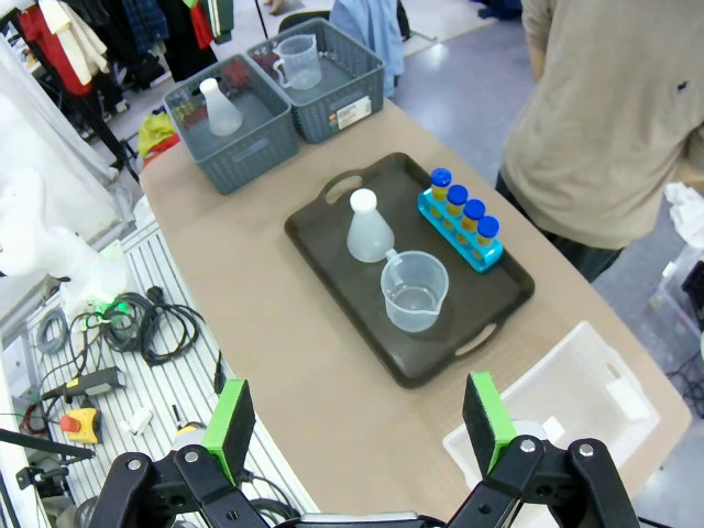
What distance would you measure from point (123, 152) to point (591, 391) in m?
2.437

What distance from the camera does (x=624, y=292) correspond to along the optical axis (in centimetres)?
150.3

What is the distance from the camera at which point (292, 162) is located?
84.0 centimetres

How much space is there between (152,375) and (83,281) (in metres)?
0.275

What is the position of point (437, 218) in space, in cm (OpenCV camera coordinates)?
(15.4, -9.7, 71.6)

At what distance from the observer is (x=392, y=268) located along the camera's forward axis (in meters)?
0.595

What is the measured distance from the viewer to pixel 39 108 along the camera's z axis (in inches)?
55.09

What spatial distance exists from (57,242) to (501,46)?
2795 millimetres

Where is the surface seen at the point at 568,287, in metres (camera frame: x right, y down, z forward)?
(0.383, 0.028, 0.642)

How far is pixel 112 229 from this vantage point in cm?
195.6

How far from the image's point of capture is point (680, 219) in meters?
1.563

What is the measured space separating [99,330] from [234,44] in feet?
8.361

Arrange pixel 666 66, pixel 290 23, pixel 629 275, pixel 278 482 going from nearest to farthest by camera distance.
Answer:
pixel 666 66 → pixel 278 482 → pixel 629 275 → pixel 290 23

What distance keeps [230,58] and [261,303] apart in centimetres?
60.9

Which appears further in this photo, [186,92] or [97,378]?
[186,92]

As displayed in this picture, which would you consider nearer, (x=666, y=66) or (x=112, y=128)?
(x=666, y=66)

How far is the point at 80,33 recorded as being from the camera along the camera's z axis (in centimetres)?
119.5

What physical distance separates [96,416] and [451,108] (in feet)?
7.171

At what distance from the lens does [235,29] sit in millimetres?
2688

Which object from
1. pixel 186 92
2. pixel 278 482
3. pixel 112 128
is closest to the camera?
pixel 278 482

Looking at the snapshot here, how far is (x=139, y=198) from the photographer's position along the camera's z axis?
6.808 feet

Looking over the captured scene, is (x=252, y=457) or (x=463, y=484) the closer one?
(x=463, y=484)

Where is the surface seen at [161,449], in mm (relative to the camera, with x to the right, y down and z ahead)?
(-414, 383, 735)
